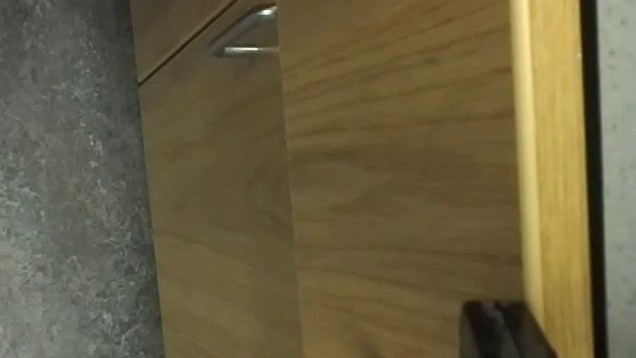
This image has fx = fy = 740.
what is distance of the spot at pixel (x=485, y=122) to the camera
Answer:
17.6 cm
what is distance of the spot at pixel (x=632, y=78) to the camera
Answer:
15.5 cm
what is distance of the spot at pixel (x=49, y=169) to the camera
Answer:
90.2 cm
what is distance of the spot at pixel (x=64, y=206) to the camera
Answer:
90.7 cm
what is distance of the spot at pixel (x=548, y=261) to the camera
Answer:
16.2 cm
